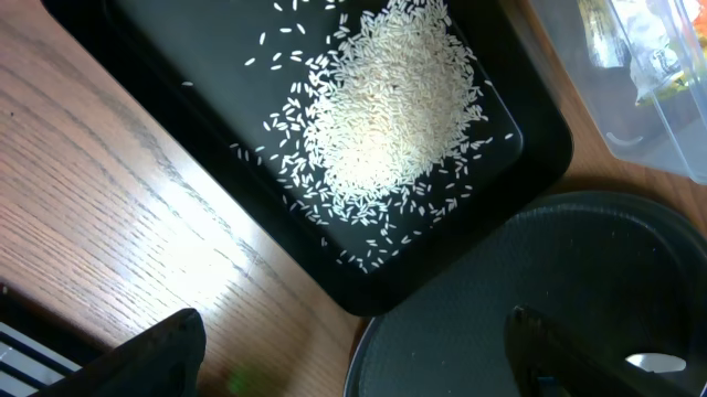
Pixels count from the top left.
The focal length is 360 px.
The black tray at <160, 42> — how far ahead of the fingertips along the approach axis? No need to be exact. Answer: 6 inches
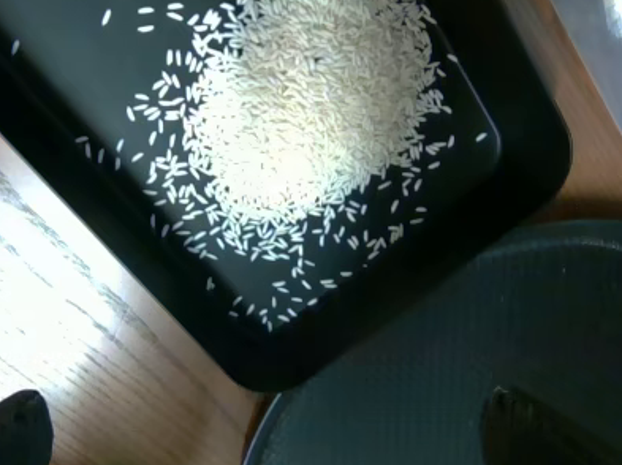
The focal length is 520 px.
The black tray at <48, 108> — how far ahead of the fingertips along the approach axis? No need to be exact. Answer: 6 inches
